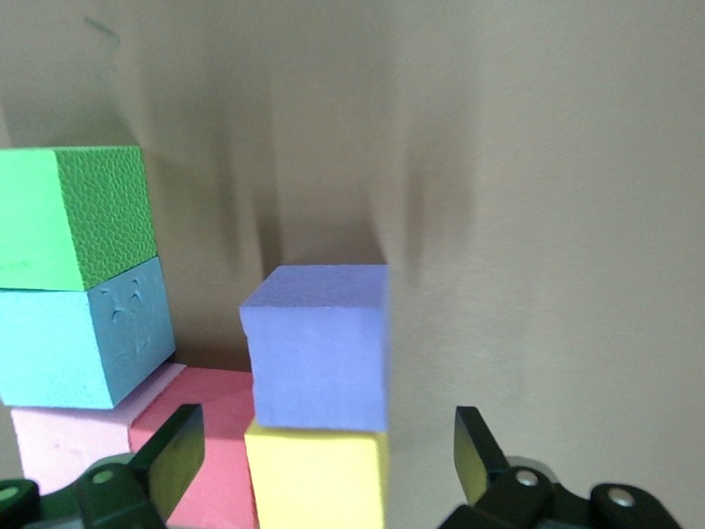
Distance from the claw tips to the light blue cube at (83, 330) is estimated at 4.8 inches.
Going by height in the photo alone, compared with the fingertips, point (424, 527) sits lower.
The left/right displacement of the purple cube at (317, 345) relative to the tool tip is 0.2 inches to the left.
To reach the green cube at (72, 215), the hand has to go left.
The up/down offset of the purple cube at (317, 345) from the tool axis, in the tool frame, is 1.2 inches up.
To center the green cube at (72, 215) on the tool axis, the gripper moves 4.3 inches to the left and 3.3 inches up.
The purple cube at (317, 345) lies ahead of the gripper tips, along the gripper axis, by 0.6 inches.
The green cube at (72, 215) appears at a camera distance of 7.0 inches.
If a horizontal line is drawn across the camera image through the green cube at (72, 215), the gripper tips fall below it.
